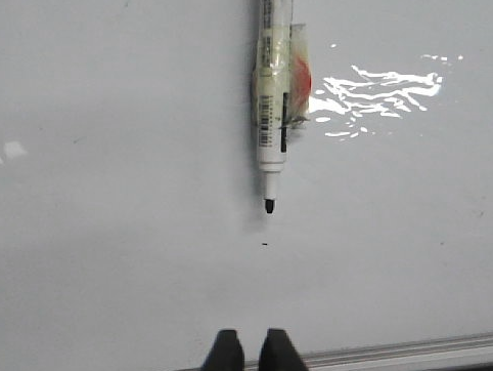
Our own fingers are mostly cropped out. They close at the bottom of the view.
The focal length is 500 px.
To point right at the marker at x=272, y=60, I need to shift 12 mm right and 60 mm up.
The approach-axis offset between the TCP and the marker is 143 mm.
